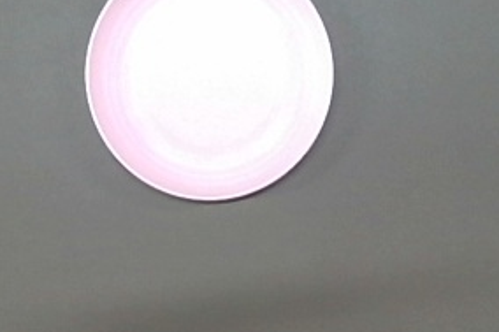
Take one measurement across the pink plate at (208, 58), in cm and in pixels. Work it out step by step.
Real size ~ 19.6 cm
Opposite edges: (86, 74), (332, 74)
Size in the image = 332 - 86 = 246 px
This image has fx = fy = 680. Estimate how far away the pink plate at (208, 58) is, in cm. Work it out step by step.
Depth = focal length * real size / size in the image = 680 * 19.6 / 246 = 54.2 cm
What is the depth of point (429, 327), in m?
0.582
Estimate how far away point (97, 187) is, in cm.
57.8
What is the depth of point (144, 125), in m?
0.560
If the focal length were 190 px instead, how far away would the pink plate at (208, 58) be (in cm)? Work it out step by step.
Depth = focal length * real size / size in the image = 190 * 19.6 / 246 = 15.1 cm
